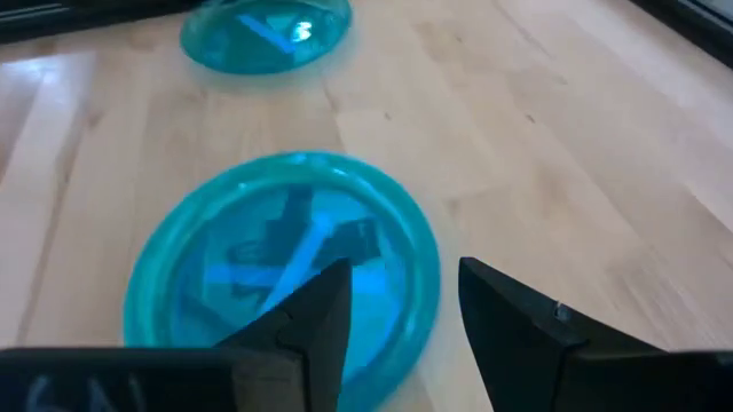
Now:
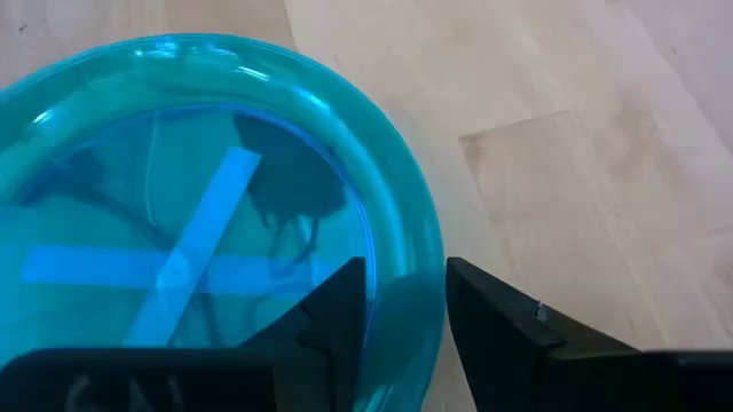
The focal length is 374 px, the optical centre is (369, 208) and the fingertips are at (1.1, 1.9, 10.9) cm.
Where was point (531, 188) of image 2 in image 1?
[491, 229]
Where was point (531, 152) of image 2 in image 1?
[487, 205]
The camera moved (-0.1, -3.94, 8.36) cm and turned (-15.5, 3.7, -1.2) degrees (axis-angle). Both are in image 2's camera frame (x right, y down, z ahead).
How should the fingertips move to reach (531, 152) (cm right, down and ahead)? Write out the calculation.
Match in image 1: (487, 205)
Lens distortion: small
With the camera's turn undone = (487, 205) rotated by (15.5, -3.7, 1.2) degrees = (466, 104)
Shift in x = 466 − 531 = -65 px
Pixels from centre = 466 − 369 = 97 px
Depth = (focal length × move right − pixels from centre × move ahead) / shift = (374 × (-0.1) − 97 × 8.36) / (-65) = (-37.4 − 810.92) / (-65) = -848.32 / (-65) = 13.1 cm
Right of the camera = (x − centre x) × depth / focal length = (531 − 369) × 13.1 / 374 = 5.7 cm
Down from the camera = (y − centre y) × depth / focal length = (152 − 208) × 13.1 / 374 = -2.0 cm
Offset = (right, down, depth) − fingertips = (5.7, -2.0, 13.1) − (1.1, 1.9, 10.9) = (4.6, -3.9, 2.2) cm
Is that point where the fingertips would close? no
